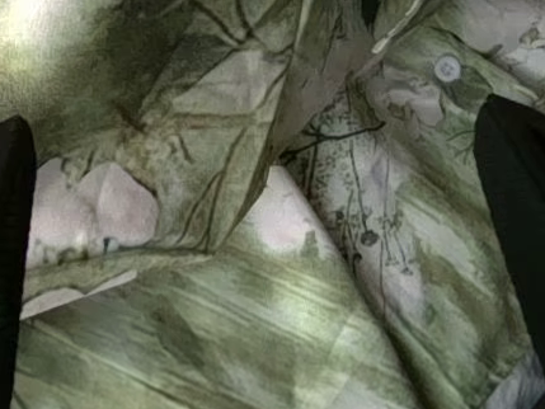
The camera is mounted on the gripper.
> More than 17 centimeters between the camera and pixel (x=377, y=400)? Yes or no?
yes
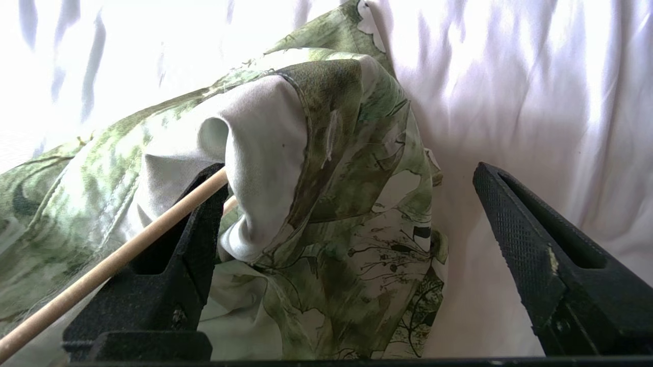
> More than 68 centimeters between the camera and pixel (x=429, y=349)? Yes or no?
no
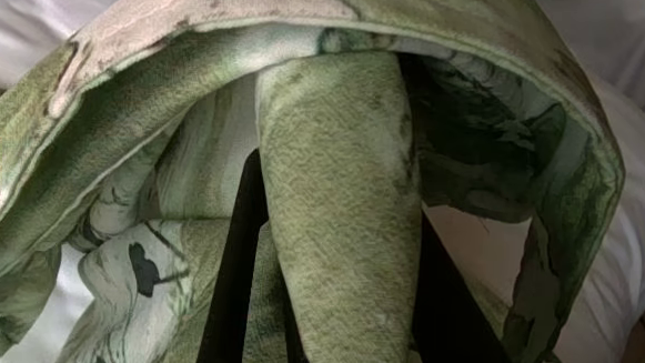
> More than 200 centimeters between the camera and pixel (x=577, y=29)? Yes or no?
no
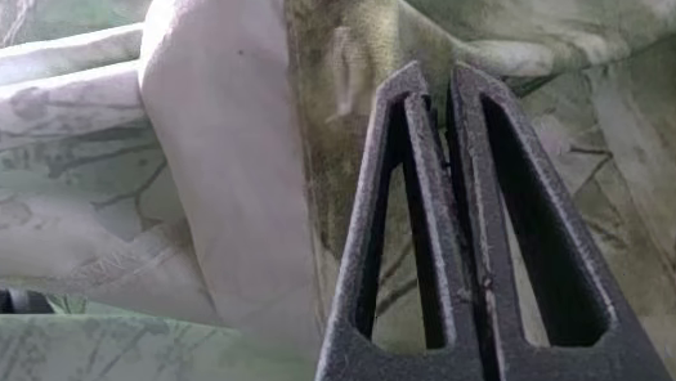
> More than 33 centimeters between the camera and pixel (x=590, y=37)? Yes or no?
no
